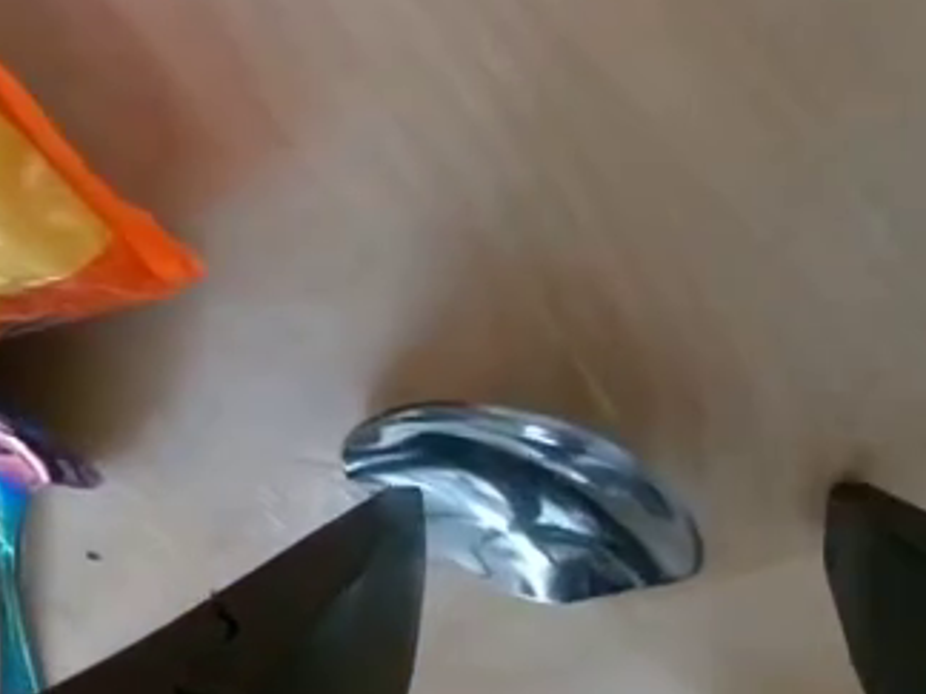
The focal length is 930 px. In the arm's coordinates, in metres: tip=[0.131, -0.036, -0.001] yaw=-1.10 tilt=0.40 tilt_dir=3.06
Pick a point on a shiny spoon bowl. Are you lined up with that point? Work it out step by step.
Shiny spoon bowl: pixel (558, 518)
Spot straight below the gripper: (623, 513)
Gap right in the picture ≈ -0.008 m
Gap up in the picture ≈ -0.002 m
Picture right, in the arm's axes = (cos(yaw), sin(yaw)) = (cos(-1.10), sin(-1.10)) = (0.454, -0.891)
Picture up, in the arm's axes = (-sin(yaw), cos(yaw)) = (0.891, 0.454)
Move = gap right × picture right + gap up × picture up = -0.008 × (0.454, -0.891) + (-0.002) × (0.891, 0.454) = (-0.005, 0.006) m
Target = tip + move = (0.131, -0.036) + (-0.005, 0.006) = (0.126, -0.030) m
Length of the move = √((-0.005)² + 0.006²) = 0.008 m
Lined up (within 0.02 m)? 0.008 < 0.02, so yes
